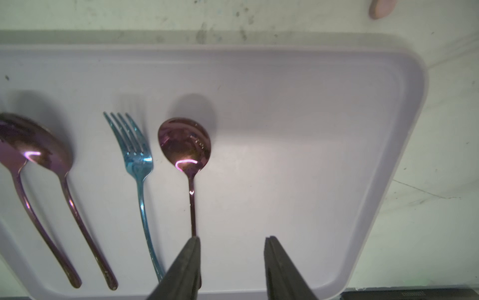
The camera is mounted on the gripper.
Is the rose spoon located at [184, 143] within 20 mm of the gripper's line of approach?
Nope

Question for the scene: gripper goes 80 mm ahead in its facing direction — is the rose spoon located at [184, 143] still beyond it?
Nope

